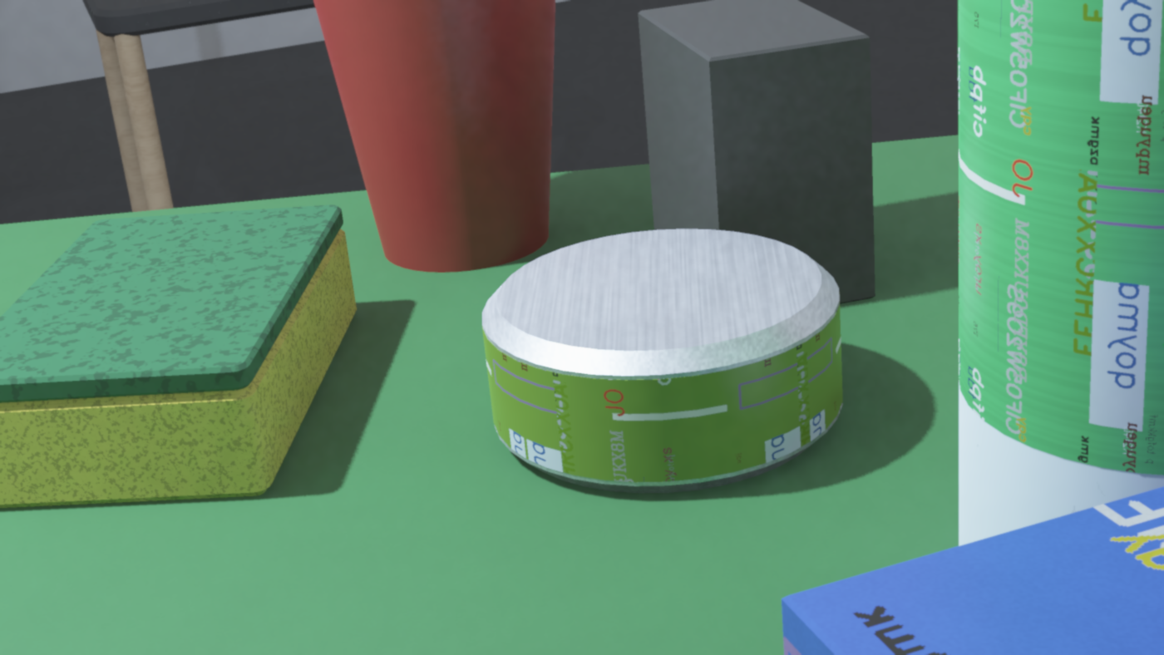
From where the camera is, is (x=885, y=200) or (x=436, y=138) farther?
(x=885, y=200)

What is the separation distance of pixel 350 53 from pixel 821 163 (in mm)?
143

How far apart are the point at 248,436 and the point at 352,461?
0.098 ft

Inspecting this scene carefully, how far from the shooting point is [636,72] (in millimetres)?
3215

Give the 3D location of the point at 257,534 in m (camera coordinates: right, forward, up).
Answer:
(-0.073, 0.374, -0.046)

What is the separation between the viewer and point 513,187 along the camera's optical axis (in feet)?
1.674

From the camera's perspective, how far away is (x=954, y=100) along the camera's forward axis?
285.4 centimetres

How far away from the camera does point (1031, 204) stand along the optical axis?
280 millimetres

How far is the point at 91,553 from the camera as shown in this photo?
0.373m

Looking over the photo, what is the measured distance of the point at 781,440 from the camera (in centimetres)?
37.5

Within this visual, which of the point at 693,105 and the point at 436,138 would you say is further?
the point at 436,138

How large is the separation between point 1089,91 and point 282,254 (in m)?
0.241

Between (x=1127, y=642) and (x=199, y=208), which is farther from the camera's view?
(x=199, y=208)

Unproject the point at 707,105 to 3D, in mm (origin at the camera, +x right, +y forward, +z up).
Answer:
(33, 439, 58)

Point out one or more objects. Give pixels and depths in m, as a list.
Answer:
- box (763, 129): 0.442 m

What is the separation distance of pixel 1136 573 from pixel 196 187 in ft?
8.688

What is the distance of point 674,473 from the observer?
369 millimetres

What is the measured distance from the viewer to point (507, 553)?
1.173 ft
